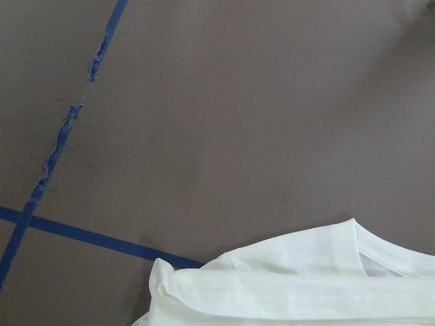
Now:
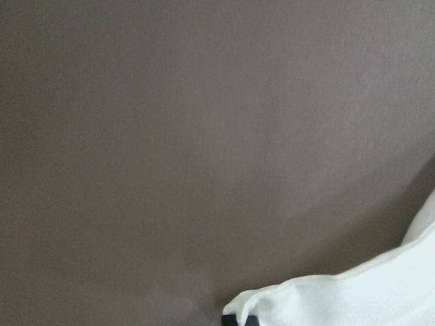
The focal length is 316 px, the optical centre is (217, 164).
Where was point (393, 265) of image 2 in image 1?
out of view
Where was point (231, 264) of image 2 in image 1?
out of view
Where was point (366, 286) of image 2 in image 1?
out of view
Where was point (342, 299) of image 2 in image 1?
out of view
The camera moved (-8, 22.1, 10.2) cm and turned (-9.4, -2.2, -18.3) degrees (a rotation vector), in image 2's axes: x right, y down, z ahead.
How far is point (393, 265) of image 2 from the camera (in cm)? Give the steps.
Match in image 1: out of view, so can't triangulate
Estimated depth ≈ 19.3 cm
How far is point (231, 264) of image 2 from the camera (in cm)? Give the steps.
Match in image 1: out of view, so can't triangulate
Estimated depth ≈ 19.4 cm
